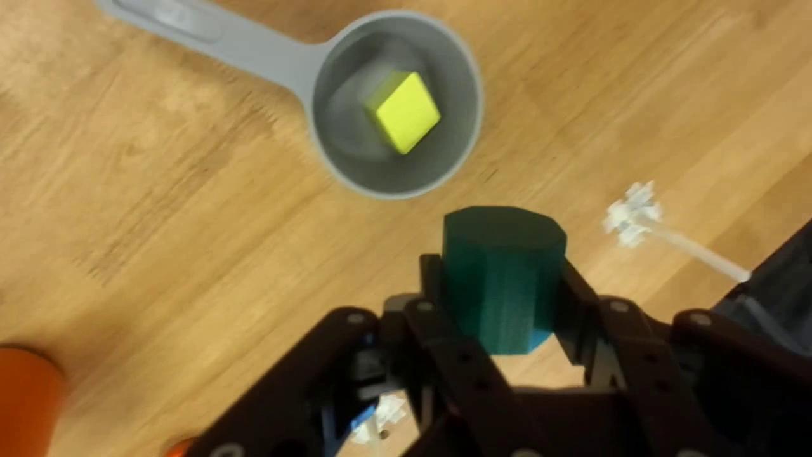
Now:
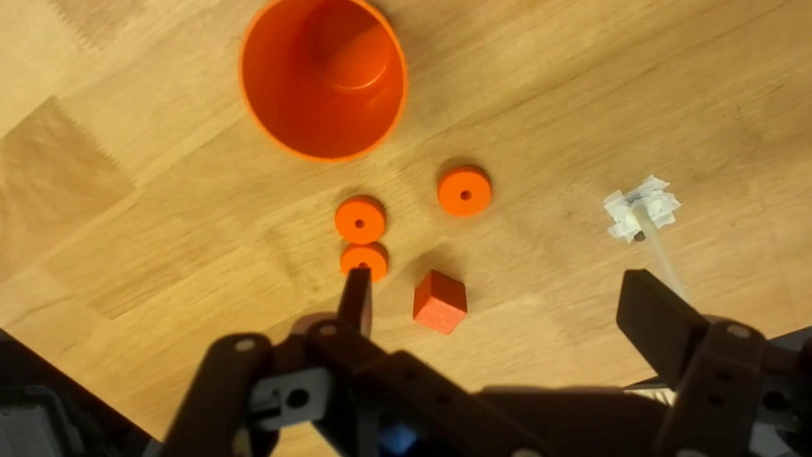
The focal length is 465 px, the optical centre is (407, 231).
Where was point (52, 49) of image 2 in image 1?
out of view
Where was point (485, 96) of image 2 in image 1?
[181, 379]
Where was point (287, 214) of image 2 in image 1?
out of view
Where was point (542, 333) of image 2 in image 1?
out of view
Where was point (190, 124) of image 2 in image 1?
out of view
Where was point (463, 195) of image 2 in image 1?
out of view
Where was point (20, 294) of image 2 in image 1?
out of view
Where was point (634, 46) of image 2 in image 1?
[303, 304]
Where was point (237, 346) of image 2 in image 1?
on the gripper
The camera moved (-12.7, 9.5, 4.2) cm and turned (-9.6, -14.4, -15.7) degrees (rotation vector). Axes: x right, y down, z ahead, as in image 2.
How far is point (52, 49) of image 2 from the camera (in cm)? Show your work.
Same point in image 1: out of view, so can't triangulate
Depth ≈ 29.0 cm
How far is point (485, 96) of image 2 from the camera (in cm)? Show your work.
Same point in image 1: (181, 379)
Lens distortion: small
Corrected for the turn = (181, 379) rotated by (9.6, 14.4, 15.7) degrees = (298, 245)
Disparity in x = 298 − 485 = -187 px
Pixels from centre = 298 − 407 = -109 px
Depth = (focal length × move right − pixels from centre × move ahead) ÷ disparity = (465 × (-12.7) − (-109) × 4.2) ÷ (-187) = (-5905.5 − (-457.8)) ÷ (-187) = -5447.7 ÷ (-187) = 29.1 cm
